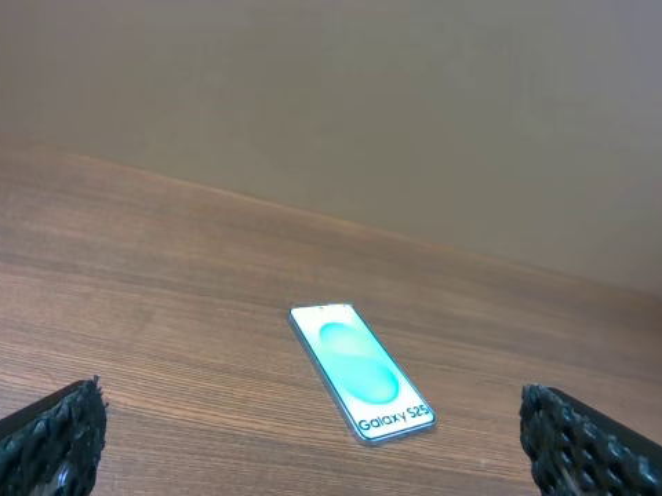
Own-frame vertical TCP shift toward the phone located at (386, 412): down
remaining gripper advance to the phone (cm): 17.3
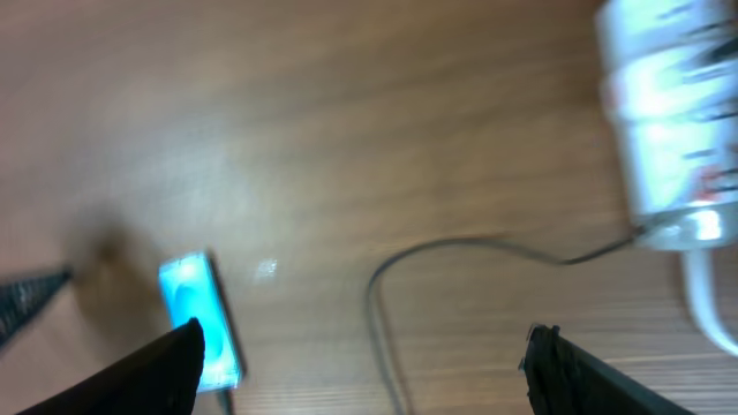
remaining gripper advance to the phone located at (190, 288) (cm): 26.8
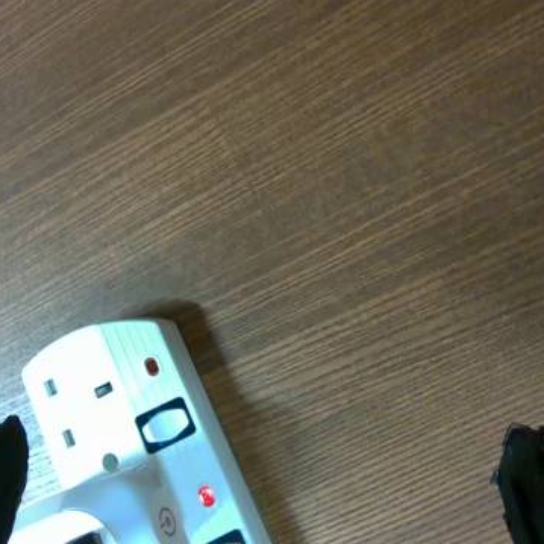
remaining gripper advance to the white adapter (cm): 5.2
